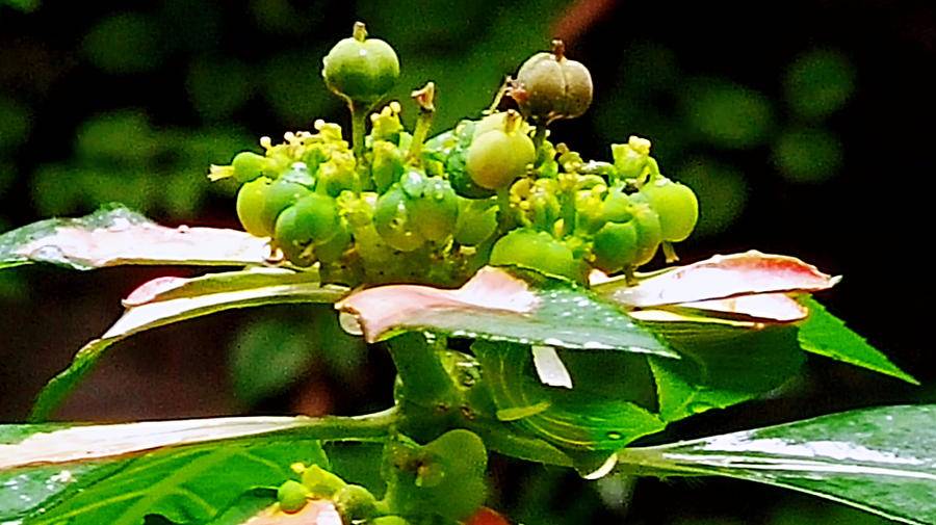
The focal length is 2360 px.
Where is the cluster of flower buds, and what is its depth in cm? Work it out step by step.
Position in the image: (457, 186)
Endpoints: (211, 174), (694, 194)
Size in the image = sqrt((694 - 211)**2 + (194 - 174)**2) = 483 px
Actual size ~ 3.5 cm
Depth = focal length * actual size / size in the image = 2360 * 3.5 / 483 = 17.1 cm
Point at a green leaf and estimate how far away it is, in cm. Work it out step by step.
Position in the image: (504, 314)
Endpoints: (336, 305), (676, 355)
Size in the image = sqrt((676 - 336)**2 + (355 - 305)**2) = 344 px
Actual size ~ 2.2 cm
Depth = focal length * actual size / size in the image = 2360 * 2.2 / 344 = 15.1 cm
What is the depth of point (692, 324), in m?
0.17
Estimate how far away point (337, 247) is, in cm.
17.1
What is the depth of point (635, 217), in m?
0.17
